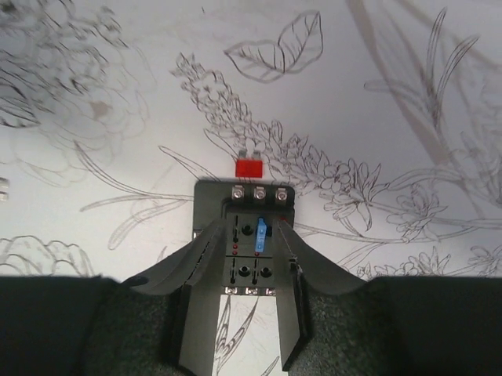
Work out how far left or right the blue fuse is from the claw. Roughly is fine.
1cm to the right
If the hand keeps moving straight where it points, how far until the fingertips are level with the blue fuse?
a. 3cm b. 6cm c. 12cm
a. 3cm
